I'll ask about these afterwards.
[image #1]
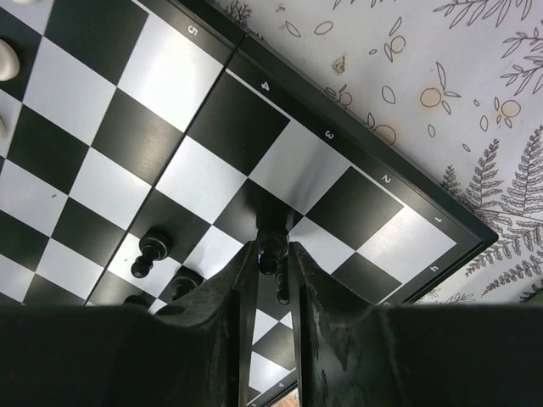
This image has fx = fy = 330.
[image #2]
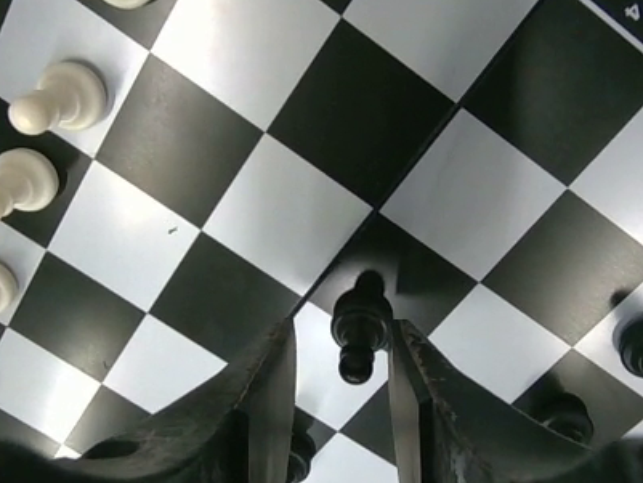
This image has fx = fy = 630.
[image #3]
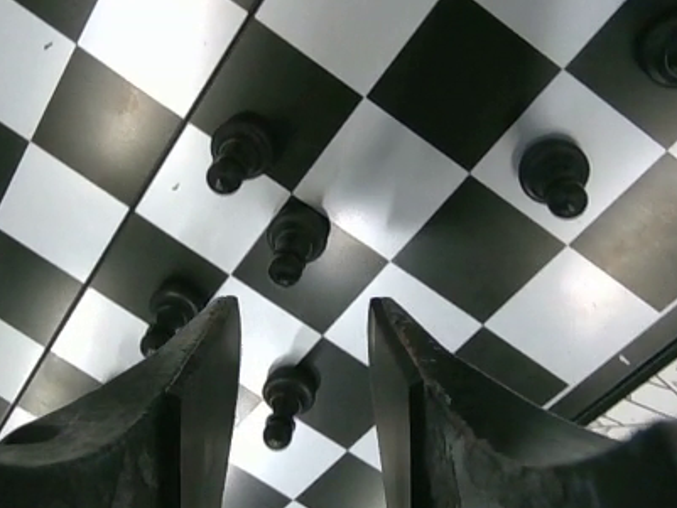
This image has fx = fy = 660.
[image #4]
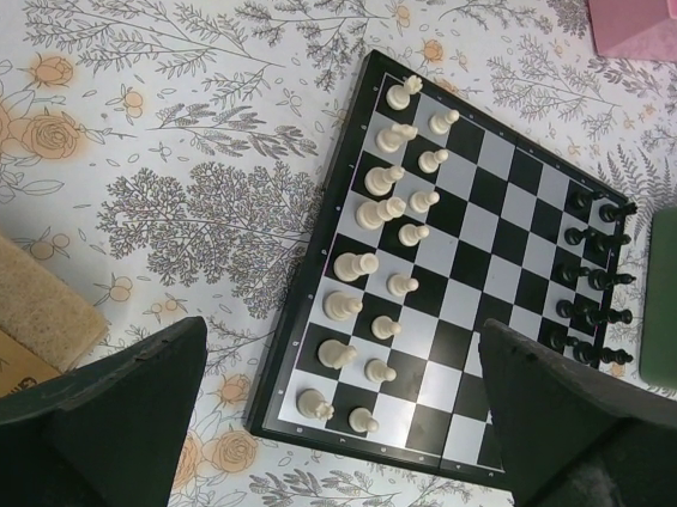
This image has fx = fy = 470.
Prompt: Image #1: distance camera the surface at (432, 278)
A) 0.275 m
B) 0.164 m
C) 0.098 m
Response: B

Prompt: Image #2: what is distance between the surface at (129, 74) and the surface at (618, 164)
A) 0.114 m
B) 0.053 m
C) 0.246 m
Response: A

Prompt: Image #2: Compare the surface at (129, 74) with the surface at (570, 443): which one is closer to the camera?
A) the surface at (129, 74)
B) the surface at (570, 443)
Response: B

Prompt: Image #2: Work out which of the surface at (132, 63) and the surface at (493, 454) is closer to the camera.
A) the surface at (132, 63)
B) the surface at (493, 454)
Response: B

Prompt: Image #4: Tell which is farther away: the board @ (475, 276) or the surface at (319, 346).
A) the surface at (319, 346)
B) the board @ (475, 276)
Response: B

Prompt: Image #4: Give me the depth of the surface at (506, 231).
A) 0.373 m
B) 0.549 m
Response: A

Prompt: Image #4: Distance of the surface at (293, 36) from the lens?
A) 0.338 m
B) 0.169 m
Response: A

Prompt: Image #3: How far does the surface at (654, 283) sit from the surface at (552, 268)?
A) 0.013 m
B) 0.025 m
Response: B

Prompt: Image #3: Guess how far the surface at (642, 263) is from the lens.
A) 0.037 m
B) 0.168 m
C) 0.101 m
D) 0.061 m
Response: B

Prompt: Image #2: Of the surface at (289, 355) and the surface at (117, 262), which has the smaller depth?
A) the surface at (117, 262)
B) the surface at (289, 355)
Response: B

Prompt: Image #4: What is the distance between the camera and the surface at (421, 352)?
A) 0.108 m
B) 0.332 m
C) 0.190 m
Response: B

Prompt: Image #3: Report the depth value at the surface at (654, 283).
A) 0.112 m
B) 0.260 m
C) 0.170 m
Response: C

